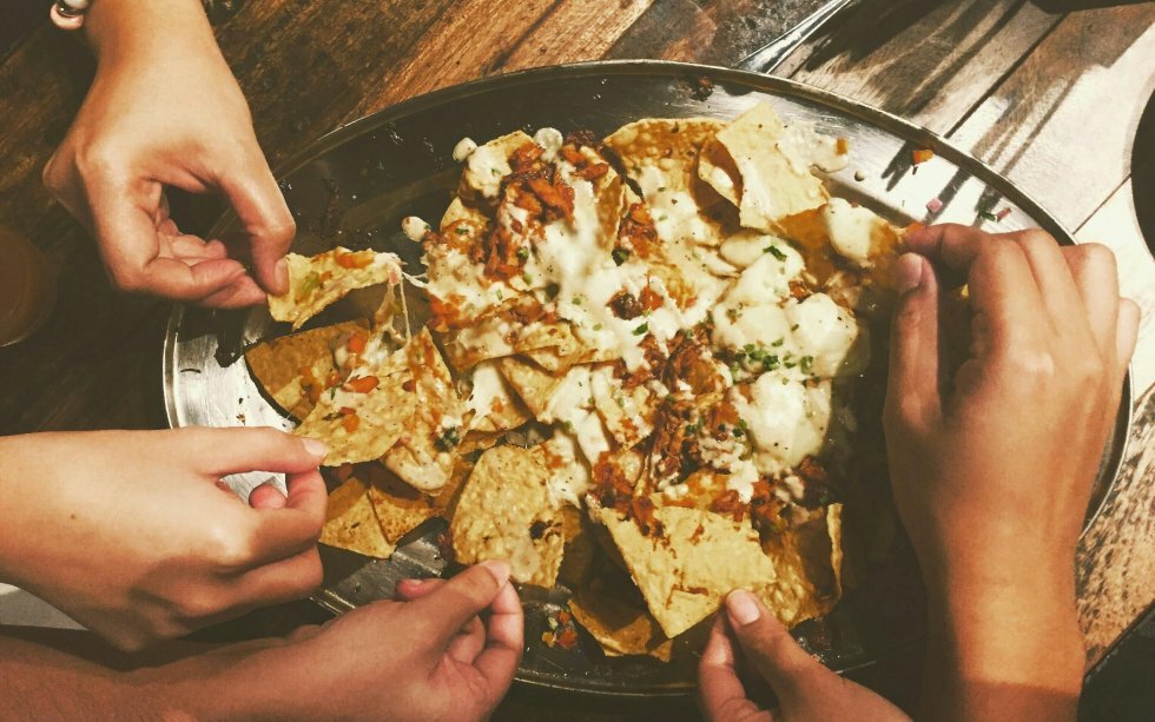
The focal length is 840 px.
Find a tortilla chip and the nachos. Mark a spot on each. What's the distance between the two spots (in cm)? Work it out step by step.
Tortilla chip: pixel (688, 561), depth ~ 31.4 cm
Nachos: pixel (611, 369), depth ~ 33.1 cm
Gap in the image plane ~ 7.7 cm
Depth gap = 33.1 - 31.4 = 1.7 cm
Total distance = sqrt(gap in the image plane**2 + depth gap**2) = sqrt(7.7**2 + 1.7**2) = 7.9 cm
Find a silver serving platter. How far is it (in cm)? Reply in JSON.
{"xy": [426, 181], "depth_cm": 34.4}
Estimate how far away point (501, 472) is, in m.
0.320
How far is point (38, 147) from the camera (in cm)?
35.3
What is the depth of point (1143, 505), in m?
0.352
